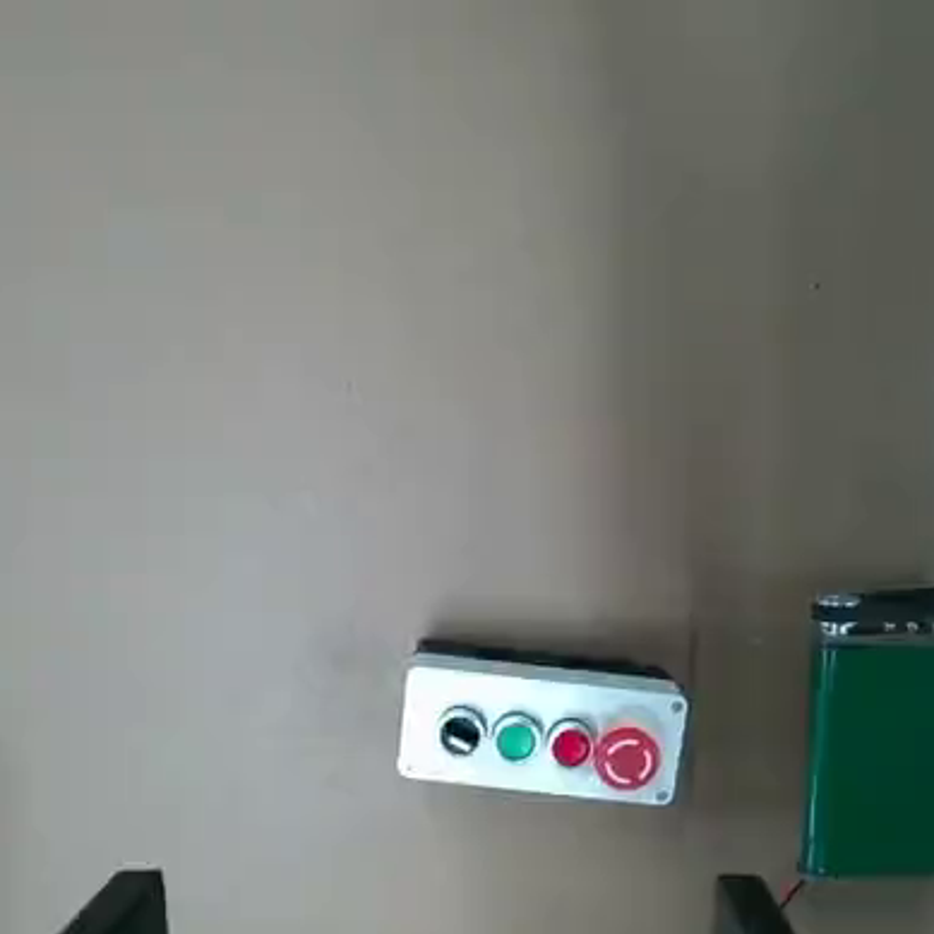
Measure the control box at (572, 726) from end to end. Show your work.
Real size ~ 16.8 cm
Endpoints: (405, 708), (682, 739)
Size in the image = sqrt((682 - 405)**2 + (739 - 708)**2) = 279 px
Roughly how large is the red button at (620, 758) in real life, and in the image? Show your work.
Real size ~ 3.7 cm
Endpoints: (596, 758), (659, 758)
Size in the image = 659 - 596 = 63 px
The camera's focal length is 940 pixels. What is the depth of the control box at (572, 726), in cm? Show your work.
Depth = focal length * real size / size in the image = 940 * 16.8 / 279 = 56.6 cm
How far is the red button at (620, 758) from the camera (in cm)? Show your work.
Depth = focal length * real size / size in the image = 940 * 3.7 / 63 = 55.2 cm
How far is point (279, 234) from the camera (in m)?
0.57
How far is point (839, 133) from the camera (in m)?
0.56
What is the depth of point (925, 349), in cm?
59.0
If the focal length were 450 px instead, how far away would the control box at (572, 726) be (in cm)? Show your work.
Depth = focal length * real size / size in the image = 450 * 16.8 / 279 = 27.1 cm
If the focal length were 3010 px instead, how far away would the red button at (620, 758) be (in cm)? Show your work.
Depth = focal length * real size / size in the image = 3010 * 3.7 / 63 = 176.8 cm
